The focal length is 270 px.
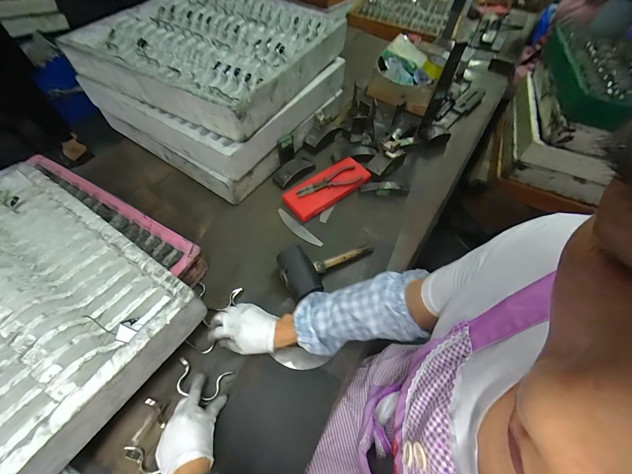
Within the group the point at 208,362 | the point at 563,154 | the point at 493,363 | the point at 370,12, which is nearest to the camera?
the point at 493,363

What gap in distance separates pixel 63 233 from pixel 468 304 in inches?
26.99

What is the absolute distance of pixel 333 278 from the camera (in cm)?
63.3

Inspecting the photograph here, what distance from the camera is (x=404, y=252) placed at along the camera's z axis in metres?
0.701

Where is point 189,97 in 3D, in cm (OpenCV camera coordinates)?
(-26.6, -29.3, 57.5)

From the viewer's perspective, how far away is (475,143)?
103.3cm

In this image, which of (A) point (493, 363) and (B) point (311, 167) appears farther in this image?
(B) point (311, 167)

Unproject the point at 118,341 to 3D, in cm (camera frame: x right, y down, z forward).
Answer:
(-29.4, 15.6, 40.9)

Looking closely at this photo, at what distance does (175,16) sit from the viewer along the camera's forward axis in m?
0.803

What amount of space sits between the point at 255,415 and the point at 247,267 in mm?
314

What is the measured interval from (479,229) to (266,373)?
5.191ft

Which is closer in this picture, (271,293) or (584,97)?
(271,293)

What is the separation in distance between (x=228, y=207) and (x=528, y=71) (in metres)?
1.638

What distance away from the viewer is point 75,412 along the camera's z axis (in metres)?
0.334

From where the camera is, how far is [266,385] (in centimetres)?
52.1

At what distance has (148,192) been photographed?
2.425 ft

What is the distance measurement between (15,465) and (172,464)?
0.162m

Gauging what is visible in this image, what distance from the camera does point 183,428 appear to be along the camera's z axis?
1.284 ft

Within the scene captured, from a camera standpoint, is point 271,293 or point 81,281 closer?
point 81,281

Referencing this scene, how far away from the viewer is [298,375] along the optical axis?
529 mm

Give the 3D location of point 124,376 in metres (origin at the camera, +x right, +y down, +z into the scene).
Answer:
(-0.262, 0.191, 0.375)

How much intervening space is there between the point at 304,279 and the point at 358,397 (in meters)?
0.261

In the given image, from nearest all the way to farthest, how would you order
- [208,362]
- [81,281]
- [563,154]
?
[81,281]
[208,362]
[563,154]
